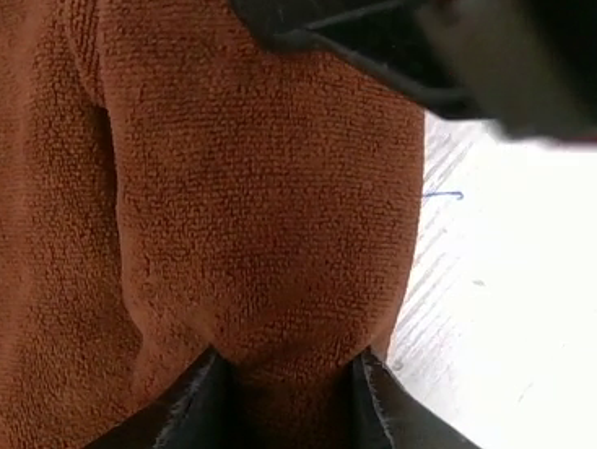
### Need the closer of the spot at pixel x=399, y=373 and the spot at pixel x=147, y=52 to the camera.
The spot at pixel x=147, y=52

### Measure the straight-line distance from the spot at pixel x=18, y=155 to the spot at pixel x=472, y=296. Round it.
0.12 metres

### Quick check: how far is the spot at pixel x=147, y=52 from the spot at pixel x=506, y=379? Round it.
0.13 metres

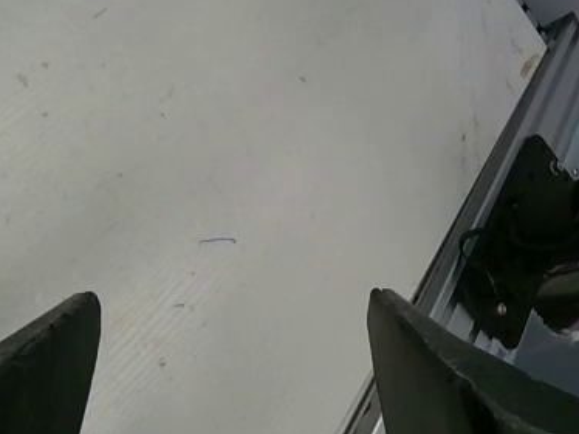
### Need the closer of the spot at pixel x=73, y=169 and the spot at pixel x=336, y=385 to the camera.
The spot at pixel x=73, y=169

### Measure the straight-line distance from the spot at pixel x=380, y=31 to the spot at pixel x=336, y=385. Round it.
0.27 metres

### Quick check: how far is the spot at pixel x=556, y=225 from the spot at pixel x=166, y=256? Round it.
0.30 metres

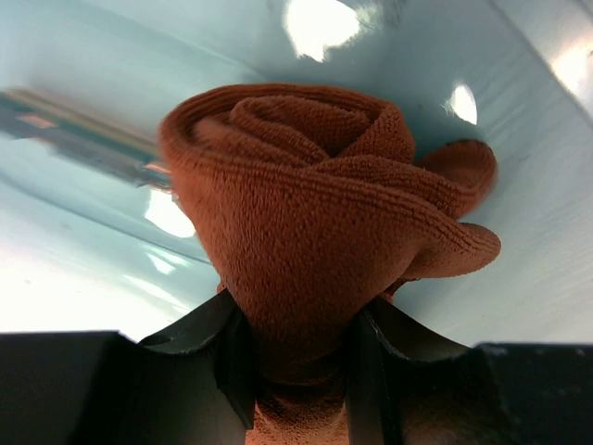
### Need the closer of the spot at pixel x=535, y=291 and the spot at pixel x=244, y=252 to the camera.
The spot at pixel x=244, y=252

### Measure the straight-line distance from the spot at pixel x=259, y=128 to the spot at pixel x=240, y=301. Round it.
0.05 metres

### Quick check: how far is the spot at pixel x=244, y=252 from the spot at pixel x=535, y=291? Round it.
0.13 metres

